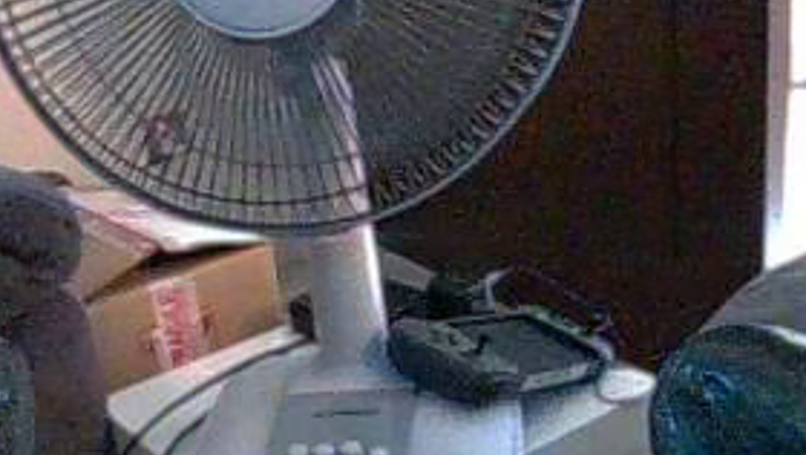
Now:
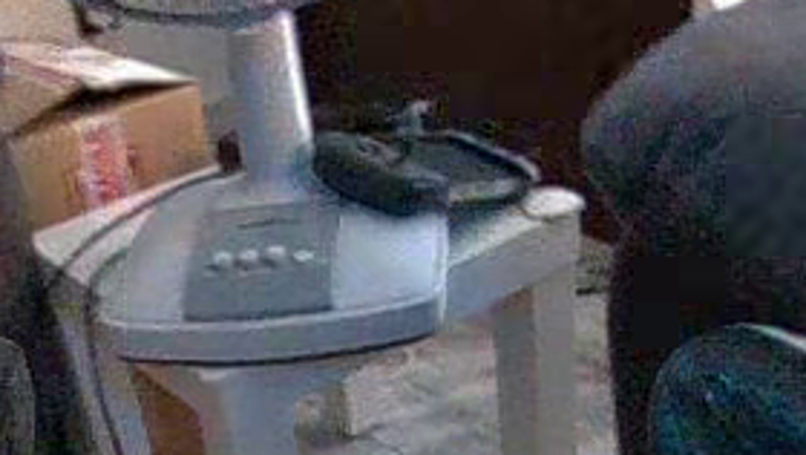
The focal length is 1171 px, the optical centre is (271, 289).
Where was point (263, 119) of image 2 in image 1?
[340, 308]
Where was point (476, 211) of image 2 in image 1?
[551, 393]
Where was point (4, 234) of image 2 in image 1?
[79, 403]
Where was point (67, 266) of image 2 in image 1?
[141, 435]
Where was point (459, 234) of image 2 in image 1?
[534, 417]
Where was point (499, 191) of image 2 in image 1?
[574, 375]
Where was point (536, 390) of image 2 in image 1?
out of view
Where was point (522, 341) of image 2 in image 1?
out of view
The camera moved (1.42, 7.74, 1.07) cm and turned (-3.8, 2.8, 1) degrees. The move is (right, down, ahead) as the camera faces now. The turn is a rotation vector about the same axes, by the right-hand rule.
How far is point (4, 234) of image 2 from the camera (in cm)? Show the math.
Match in image 1: (79, 403)
Lens distortion: small
Corrected for the turn = (79, 403) rotated by (3.8, -2.8, -1) degrees = (22, 330)
Disparity in y = 330 - 234 = 96 px
Pixels from centre = 330 - 289 = 41 px
Depth = (focal length * move down - pixels from centre * move ahead) / disparity = (1171 * 7.74 - 41 * 1.07) / 96 = (9063.54 - 43.87) / 96 = 9019.67 / 96 = 94.0 cm
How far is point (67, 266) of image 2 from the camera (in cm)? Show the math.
Match in image 1: (141, 435)
Lens distortion: small
Corrected for the turn = (141, 435) rotated by (3.8, -2.8, -1) degrees = (86, 360)
Disparity in y = 360 - 266 = 94 px
Pixels from centre = 360 - 289 = 71 px
Depth = (focal length * move down - pixels from centre * move ahead) / disparity = (1171 * 7.74 - 71 * 1.07) / 94 = (9063.54 - 75.97) / 94 = 8987.57 / 94 = 95.6 cm
